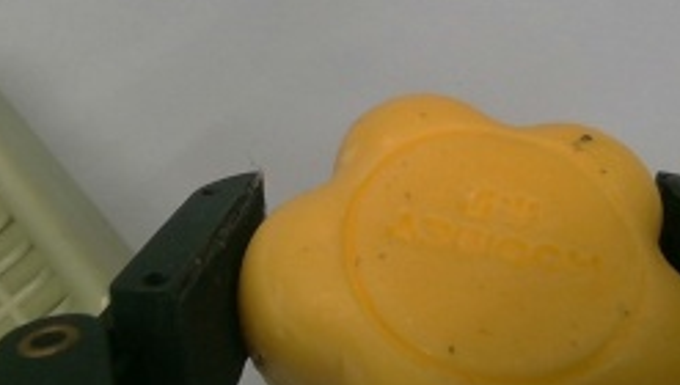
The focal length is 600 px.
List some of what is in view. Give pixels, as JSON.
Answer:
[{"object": "orange flower-shaped soap bar", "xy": [485, 303]}]

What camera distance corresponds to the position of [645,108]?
17.2 cm

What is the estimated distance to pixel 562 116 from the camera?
0.173 metres

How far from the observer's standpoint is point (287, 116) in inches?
7.12

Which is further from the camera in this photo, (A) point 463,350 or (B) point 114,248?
(B) point 114,248

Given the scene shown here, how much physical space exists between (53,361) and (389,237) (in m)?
0.038

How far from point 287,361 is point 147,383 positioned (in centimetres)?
1.6

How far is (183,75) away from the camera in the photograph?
18.7 cm

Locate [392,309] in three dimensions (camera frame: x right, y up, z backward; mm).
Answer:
(6, -13, -67)

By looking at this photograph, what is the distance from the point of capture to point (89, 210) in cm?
16.9

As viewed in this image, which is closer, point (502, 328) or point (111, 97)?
point (502, 328)

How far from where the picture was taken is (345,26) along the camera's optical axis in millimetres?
188

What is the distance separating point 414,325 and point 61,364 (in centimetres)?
3.7

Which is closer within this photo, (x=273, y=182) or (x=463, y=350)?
(x=463, y=350)

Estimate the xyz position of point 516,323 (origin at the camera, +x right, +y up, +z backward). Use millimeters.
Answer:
(20, -14, -65)

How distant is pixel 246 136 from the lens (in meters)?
0.180

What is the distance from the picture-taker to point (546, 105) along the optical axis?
0.175 metres

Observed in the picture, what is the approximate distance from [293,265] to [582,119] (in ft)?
0.425
